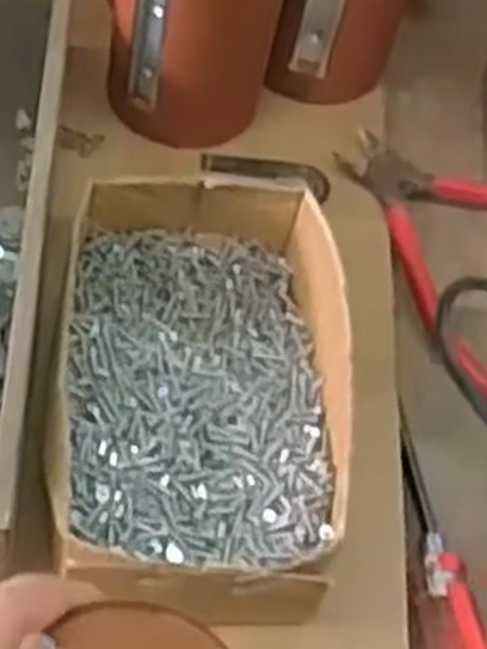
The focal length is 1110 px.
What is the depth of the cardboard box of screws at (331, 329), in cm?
45.1
